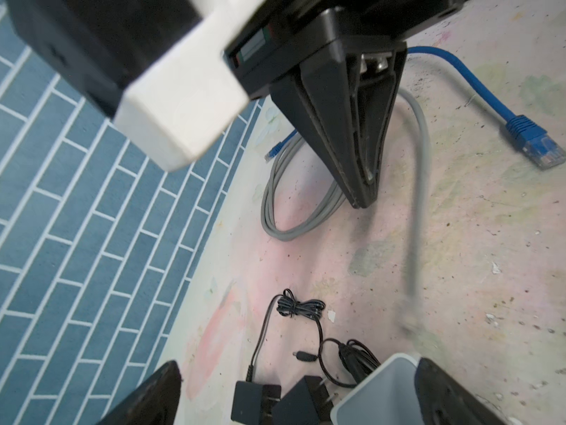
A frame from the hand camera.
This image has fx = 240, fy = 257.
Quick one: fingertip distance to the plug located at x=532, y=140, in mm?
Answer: approximately 211 mm
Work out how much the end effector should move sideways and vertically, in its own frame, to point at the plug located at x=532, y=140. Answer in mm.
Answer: right by 166 mm, up by 67 mm
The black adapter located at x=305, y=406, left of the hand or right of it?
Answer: right
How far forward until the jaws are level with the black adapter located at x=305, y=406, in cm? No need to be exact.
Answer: approximately 5 cm
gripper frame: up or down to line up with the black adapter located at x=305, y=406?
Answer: down
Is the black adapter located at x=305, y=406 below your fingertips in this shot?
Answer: yes
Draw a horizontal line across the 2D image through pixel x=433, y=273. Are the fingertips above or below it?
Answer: below
